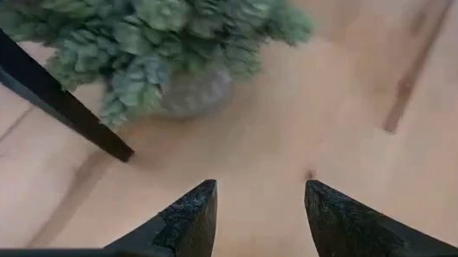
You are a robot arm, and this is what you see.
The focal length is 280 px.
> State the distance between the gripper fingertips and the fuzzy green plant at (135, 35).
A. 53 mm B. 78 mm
B
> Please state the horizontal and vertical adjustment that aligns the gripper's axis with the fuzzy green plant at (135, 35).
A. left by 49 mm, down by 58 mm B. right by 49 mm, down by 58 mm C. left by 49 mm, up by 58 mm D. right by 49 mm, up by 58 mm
C
